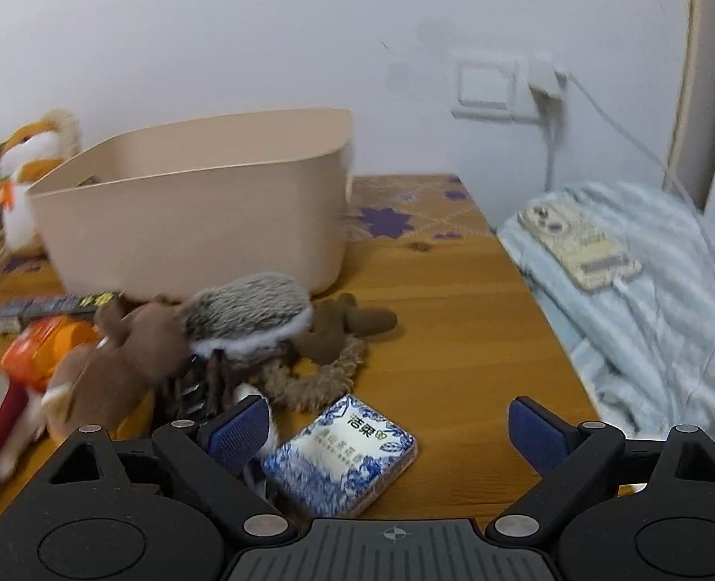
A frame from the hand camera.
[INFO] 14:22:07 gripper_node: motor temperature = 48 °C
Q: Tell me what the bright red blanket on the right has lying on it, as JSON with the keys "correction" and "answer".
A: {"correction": "The blanket is pale blue, not bright red.", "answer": "A phone in a patterned case, with a cable attached, is lying on it."}
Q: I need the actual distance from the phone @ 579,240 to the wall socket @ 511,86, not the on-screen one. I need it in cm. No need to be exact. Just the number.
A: 25
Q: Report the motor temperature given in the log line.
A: The logged motor temperature is 48 °C.
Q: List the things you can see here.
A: I can see a beige bin, several plush toys, a blue and white packet, a wooden table, a phone with a cable, a light blue blanket, wall plates and the gripper.
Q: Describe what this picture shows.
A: A gripper's two black jaws reach toward a wooden table holding plush toys, a small patterned packet and a large open bin, with bedding and a charging phone off to the right.
